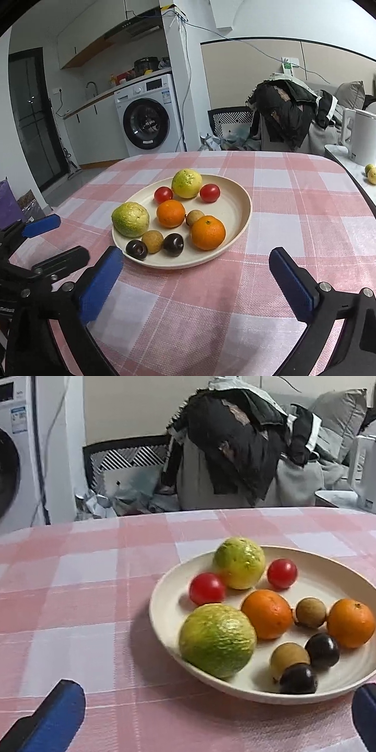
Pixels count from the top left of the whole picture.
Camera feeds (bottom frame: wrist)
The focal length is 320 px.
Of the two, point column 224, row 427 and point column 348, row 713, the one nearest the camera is point column 348, row 713.
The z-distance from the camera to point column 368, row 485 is 36.9 in.
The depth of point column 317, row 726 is 7.7 in.
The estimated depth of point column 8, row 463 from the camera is 54.8 in.
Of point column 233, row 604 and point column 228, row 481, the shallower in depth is point column 233, row 604.
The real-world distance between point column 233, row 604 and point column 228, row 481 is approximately 43.4 in.
